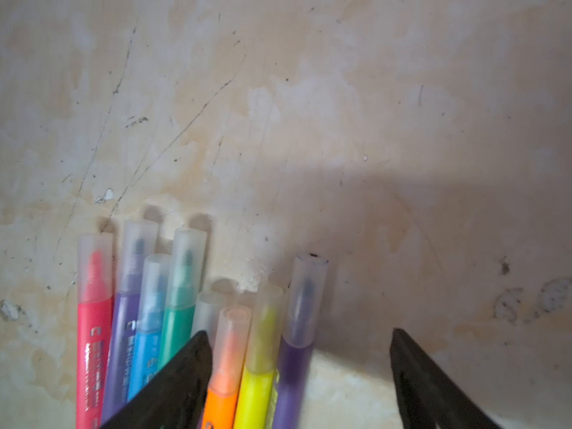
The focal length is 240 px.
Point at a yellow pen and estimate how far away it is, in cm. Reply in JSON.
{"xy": [270, 298], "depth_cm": 12.2}
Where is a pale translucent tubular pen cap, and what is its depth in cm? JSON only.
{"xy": [94, 267], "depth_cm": 13.9}
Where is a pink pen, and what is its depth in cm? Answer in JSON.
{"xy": [94, 291], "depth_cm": 13.8}
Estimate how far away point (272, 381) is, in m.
0.119
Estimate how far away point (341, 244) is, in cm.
11.3
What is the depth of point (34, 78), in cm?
15.8
